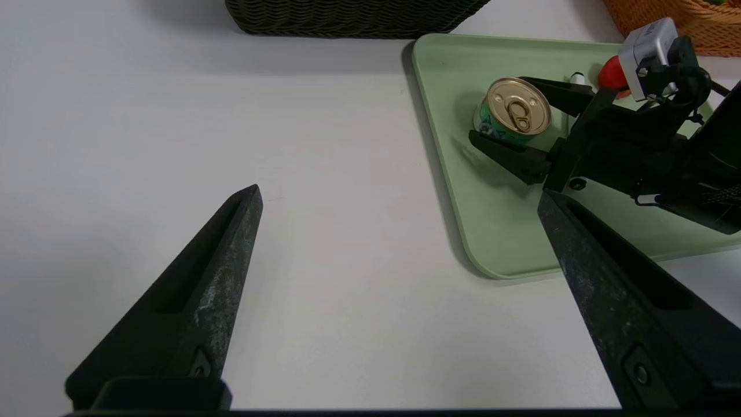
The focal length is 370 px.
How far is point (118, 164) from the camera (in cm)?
28.1
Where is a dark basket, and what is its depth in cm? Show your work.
Location: (402, 19)
Endpoints: (234, 19), (464, 19)
Apparent size = 464 - 234 = 230 px
Actual size ≈ 22.6 cm
Distance = focal length * actual size / apparent size = 370 * 22.6 / 230 = 36.4 cm
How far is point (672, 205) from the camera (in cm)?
28.5
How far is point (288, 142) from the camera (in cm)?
32.1
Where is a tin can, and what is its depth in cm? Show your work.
Location: (513, 110)
Endpoints: (483, 99), (550, 123)
Apparent size = sqrt((550 - 483)^2 + (123 - 99)^2) = 71 px
Actual size ≈ 6.8 cm
Distance = focal length * actual size / apparent size = 370 * 6.8 / 71 = 35.4 cm
